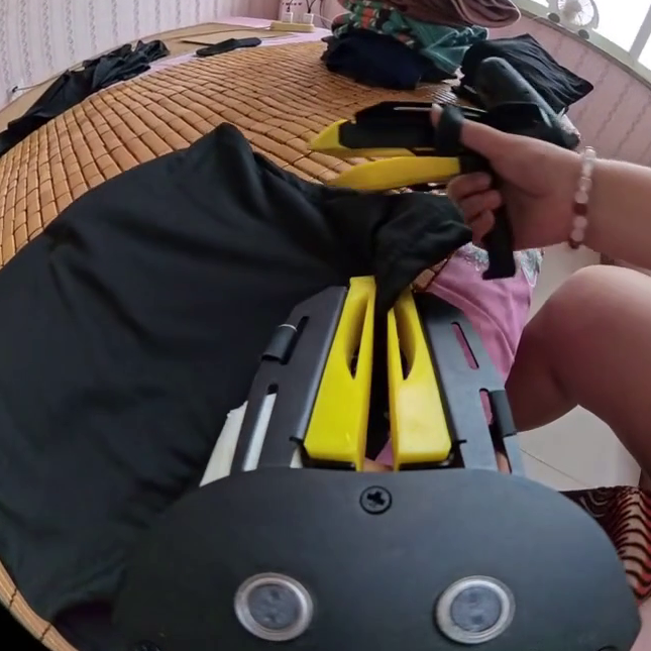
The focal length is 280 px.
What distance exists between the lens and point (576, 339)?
0.253 metres

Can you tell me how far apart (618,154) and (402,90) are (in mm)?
1583

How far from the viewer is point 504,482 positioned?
4.8cm

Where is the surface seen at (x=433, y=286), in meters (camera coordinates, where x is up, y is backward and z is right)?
(0.036, -0.252, 0.101)

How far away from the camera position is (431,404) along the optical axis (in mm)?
71

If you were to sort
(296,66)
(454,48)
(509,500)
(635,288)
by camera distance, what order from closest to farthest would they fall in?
(509,500) < (635,288) < (454,48) < (296,66)

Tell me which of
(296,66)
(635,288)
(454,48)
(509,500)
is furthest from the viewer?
(296,66)

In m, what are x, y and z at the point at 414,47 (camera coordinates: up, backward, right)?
(0.684, -0.458, 0.185)

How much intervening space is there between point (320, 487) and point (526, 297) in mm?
346

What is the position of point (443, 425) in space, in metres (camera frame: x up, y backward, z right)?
(-0.026, -0.067, 0.029)

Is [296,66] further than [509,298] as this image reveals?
Yes

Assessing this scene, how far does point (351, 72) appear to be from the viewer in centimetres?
53.2

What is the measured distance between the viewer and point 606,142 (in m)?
0.849

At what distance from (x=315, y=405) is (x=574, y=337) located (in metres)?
0.349

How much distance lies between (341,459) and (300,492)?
1.5 cm

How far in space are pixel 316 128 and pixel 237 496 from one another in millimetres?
472

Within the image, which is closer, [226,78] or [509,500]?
[509,500]

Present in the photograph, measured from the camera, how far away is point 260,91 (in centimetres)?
46.5

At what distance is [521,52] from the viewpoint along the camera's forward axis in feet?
1.285

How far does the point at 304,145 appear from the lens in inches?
13.85

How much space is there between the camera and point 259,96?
0.448 m

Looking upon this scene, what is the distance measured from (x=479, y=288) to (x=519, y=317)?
0.246 ft

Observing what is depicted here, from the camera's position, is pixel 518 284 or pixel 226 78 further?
pixel 226 78
